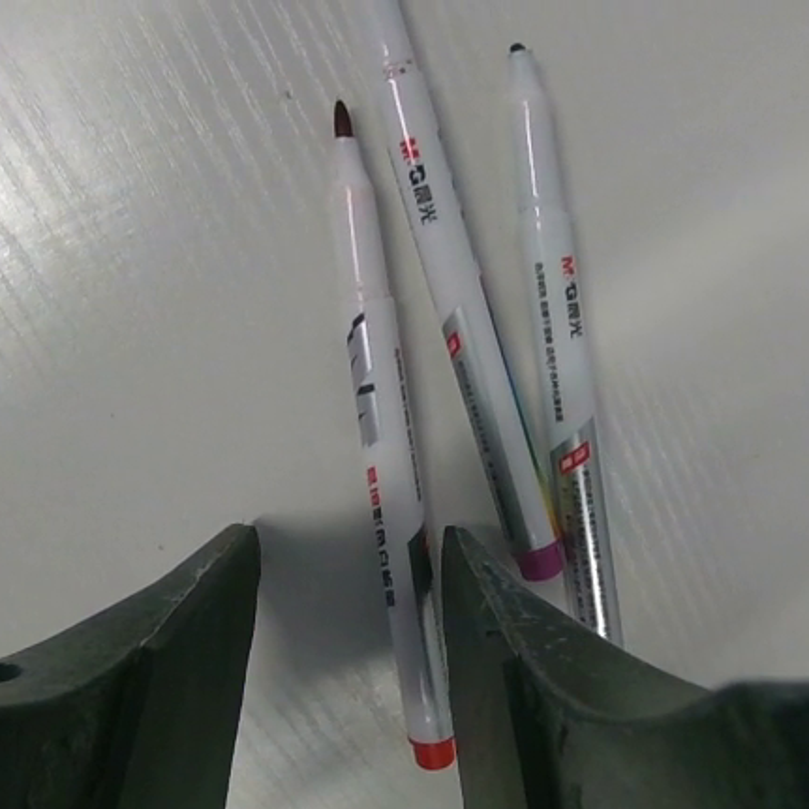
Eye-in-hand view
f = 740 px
If rows were numbered upward starting from the bottom edge, which of the red cap near (432, 755) or the white pen near (550, 248) would be in a lower-numbered row? Answer: the red cap
In top-left-origin pixel coordinates, would checking whether the y of the red cap near (432, 755) is below the y of the white pen near (550, 248) numerically return true? Answer: no
In a left-to-right scan of the image, is the white pen near (550, 248) met after or before the midpoint? Answer: after
